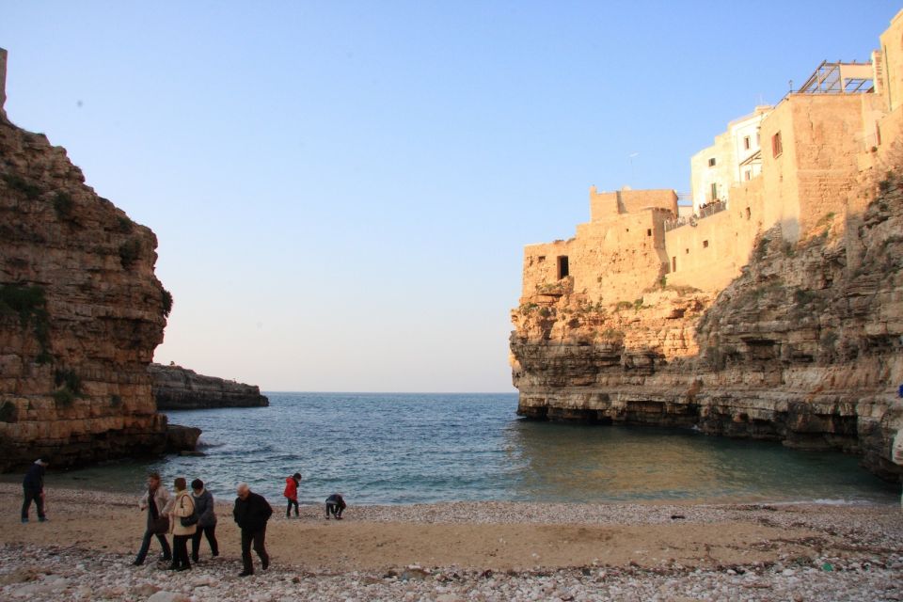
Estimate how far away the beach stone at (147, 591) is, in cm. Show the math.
Endpoints: (132, 588), (157, 591)
Real size: about 31.0 cm
Size in the image = sqrt((157 - 132)^2 + (591 - 588)^2) = 25 px
Focal length: about 640 px
Distance = focal length * real size / size in the image = 640 * 31.0 / 25 = 793.6 cm
